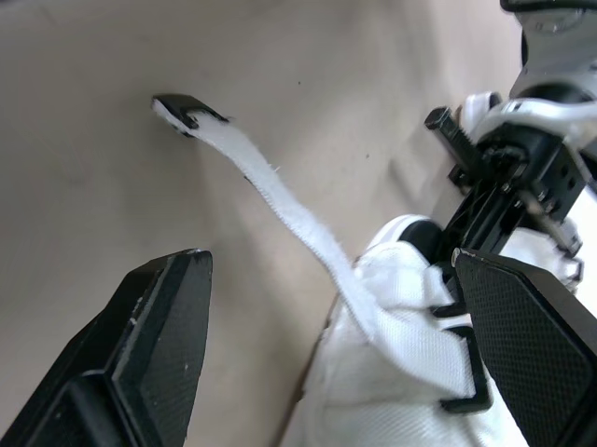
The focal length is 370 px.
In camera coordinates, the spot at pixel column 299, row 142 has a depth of 0.17 meters.
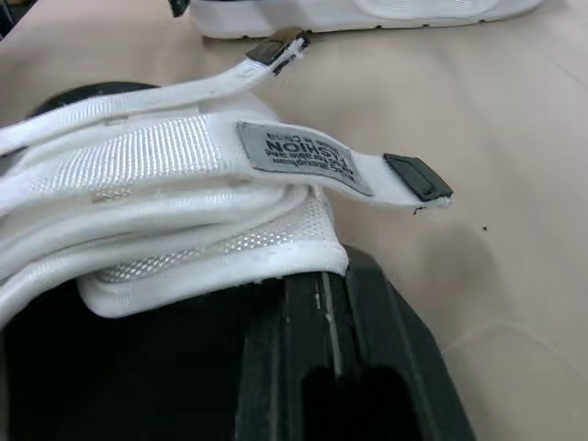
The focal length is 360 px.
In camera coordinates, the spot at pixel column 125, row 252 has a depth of 0.07 meters.
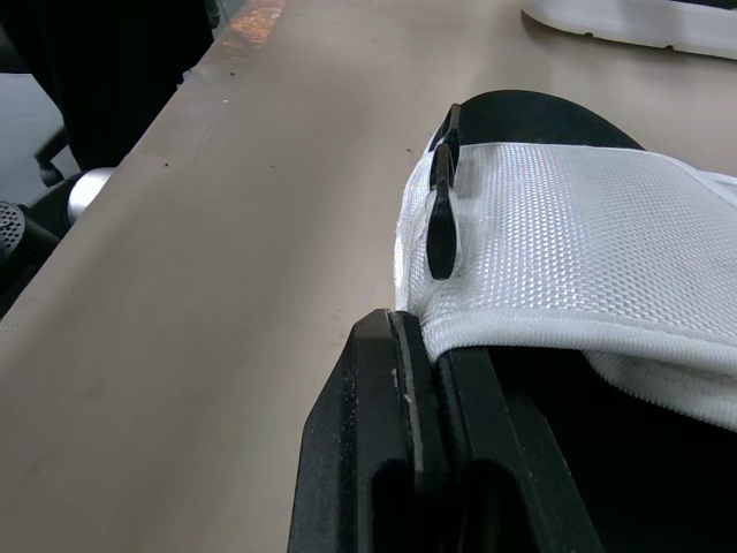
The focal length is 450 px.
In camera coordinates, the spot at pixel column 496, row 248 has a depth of 0.08 meters.
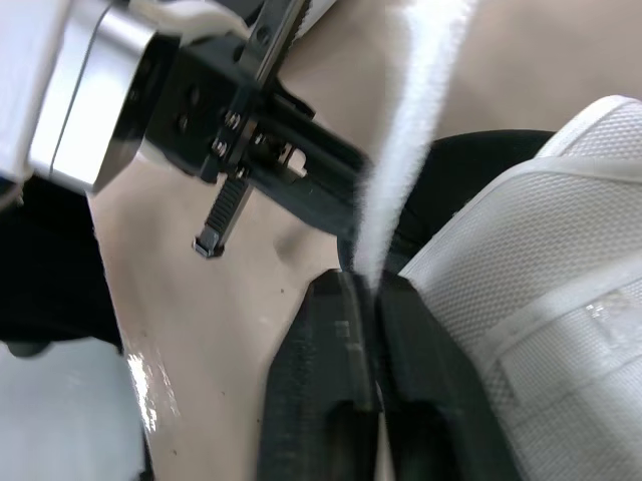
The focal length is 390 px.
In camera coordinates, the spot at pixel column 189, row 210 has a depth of 0.25 meters.
